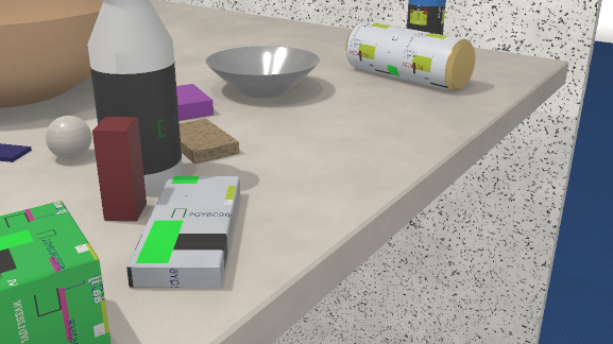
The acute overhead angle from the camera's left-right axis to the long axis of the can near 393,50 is 44°.
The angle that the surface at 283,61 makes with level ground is 45°.
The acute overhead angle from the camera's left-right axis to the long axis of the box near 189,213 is 90°.
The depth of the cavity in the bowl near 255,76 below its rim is 30mm.
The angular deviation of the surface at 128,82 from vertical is 0°.
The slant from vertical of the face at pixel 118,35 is 26°.
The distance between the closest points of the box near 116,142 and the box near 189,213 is 12mm.
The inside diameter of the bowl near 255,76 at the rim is 111mm.
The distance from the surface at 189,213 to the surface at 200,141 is 116mm.
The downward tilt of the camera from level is 25°.
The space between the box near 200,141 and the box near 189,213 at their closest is 46mm.
